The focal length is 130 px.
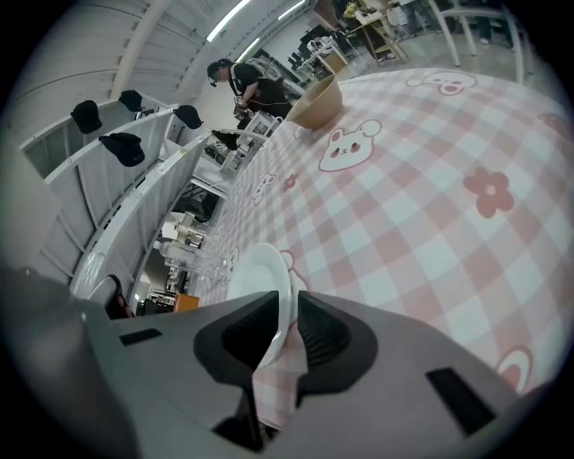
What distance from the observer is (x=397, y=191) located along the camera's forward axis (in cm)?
8.2

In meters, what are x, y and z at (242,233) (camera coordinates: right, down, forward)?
(-0.100, 0.015, 0.287)

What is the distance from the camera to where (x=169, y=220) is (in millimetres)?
2901

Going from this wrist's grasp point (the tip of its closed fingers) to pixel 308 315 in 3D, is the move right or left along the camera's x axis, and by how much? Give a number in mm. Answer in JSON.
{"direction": "right", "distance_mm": 21}

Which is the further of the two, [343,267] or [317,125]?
[317,125]

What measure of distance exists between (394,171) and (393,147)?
29mm

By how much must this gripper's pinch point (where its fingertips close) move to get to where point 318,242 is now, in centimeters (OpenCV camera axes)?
(3.6, -3.8, 1.8)

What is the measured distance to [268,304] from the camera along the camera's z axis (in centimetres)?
8.5

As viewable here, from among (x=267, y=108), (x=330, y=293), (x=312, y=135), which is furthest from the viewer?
(x=267, y=108)

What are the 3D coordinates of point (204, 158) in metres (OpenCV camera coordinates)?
(-1.014, -0.829, 1.375)

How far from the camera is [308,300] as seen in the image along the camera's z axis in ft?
0.28

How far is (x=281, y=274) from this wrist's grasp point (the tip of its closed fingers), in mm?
30

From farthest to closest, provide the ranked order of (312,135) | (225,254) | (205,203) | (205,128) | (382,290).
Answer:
1. (205,203)
2. (205,128)
3. (225,254)
4. (312,135)
5. (382,290)

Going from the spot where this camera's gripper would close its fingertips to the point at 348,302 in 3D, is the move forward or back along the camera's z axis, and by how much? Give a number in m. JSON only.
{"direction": "back", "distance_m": 0.029}

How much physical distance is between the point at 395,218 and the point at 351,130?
0.14 m

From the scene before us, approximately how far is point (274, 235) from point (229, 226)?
0.901 feet

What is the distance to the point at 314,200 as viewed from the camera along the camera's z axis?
151mm

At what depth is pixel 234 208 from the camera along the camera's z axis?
44.1 cm

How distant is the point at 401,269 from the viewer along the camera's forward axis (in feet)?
0.22

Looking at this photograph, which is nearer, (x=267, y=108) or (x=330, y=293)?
(x=330, y=293)

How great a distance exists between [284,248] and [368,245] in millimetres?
94

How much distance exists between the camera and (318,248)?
12.1 centimetres

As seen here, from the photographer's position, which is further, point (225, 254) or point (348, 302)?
point (225, 254)

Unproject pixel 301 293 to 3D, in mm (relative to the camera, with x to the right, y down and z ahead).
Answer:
(11, 52, 98)

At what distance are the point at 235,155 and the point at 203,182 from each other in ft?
1.61

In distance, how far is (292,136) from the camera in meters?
0.29

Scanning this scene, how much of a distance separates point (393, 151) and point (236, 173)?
1.42 meters
